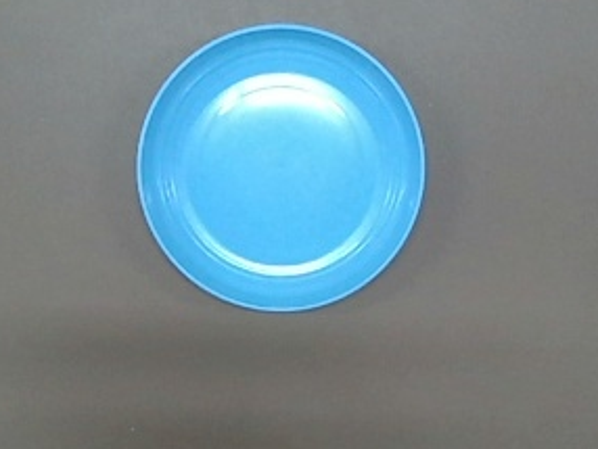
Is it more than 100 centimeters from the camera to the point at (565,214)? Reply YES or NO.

NO

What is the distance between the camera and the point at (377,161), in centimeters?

57.3 centimeters

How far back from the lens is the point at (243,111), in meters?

0.569 meters

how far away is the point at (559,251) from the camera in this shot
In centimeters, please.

59.7 centimeters

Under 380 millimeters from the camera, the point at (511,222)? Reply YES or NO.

NO

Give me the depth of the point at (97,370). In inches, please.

23.3 inches

